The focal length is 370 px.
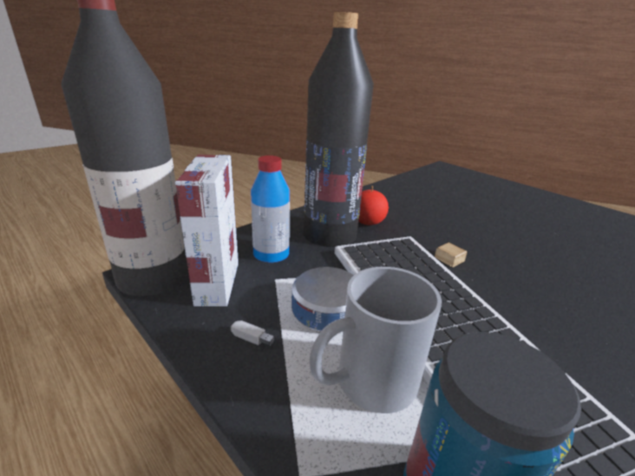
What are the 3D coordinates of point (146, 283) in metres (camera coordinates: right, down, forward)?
(-0.203, 0.054, 0.435)

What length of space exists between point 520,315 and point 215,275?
14.44 inches

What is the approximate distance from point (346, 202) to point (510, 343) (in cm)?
34.5

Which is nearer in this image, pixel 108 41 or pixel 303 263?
pixel 108 41

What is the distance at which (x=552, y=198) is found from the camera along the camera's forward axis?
80.1 centimetres

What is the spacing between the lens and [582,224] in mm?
684

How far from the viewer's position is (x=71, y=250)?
2.18 meters

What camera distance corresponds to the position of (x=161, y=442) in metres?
1.19

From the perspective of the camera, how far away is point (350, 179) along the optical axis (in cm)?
51.9

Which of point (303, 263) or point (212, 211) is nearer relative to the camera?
point (212, 211)

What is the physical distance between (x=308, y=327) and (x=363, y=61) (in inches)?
13.29

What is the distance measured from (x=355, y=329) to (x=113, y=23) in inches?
13.76

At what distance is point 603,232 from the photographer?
0.66m

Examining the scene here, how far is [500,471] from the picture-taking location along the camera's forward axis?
0.18 meters

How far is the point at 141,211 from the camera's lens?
15.53 inches

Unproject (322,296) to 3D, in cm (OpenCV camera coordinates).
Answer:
(0.5, 6.4, 40.0)

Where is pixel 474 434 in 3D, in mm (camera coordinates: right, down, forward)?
(80, 100, 183)

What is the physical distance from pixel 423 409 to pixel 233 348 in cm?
21.5

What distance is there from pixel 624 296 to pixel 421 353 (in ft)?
1.26

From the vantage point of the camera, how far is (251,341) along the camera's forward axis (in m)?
0.38
